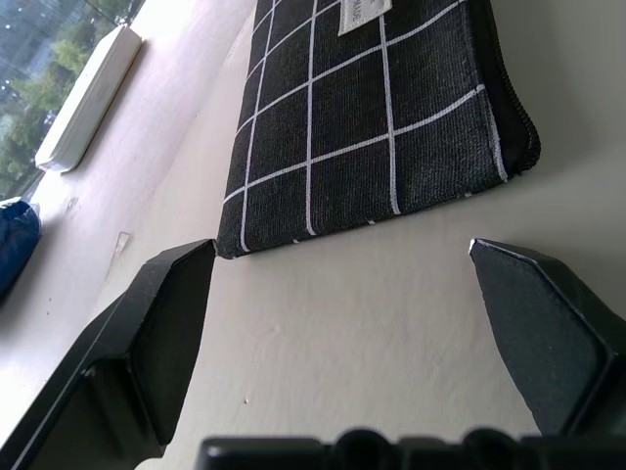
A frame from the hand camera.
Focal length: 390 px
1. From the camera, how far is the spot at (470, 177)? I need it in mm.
Roughly 106 millimetres from the viewpoint.
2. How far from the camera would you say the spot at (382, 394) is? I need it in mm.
About 105 millimetres.
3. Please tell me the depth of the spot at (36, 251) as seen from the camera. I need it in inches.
It's 13.9 inches away.
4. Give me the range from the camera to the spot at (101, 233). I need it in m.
The depth is 0.273 metres.
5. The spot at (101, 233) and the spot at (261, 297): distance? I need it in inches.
Close to 7.2 inches.
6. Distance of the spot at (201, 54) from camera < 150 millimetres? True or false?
False
